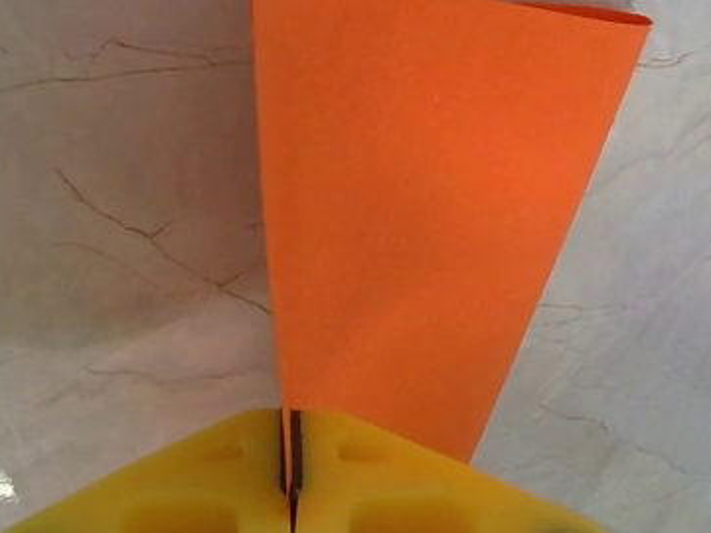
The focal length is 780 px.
**Question:** Relative to where the hand is now, is the creased bright orange paper sheet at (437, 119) left or right?
**Answer:** right

**Question:** Find the gripper-frame vertical offset from the pointing axis to the creased bright orange paper sheet. Report lengths in inches.
**Answer:** up: 1.1 inches

**Question:** Estimate how far from the lens the creased bright orange paper sheet is. Report lengths in inches.
**Answer:** 4.4 inches

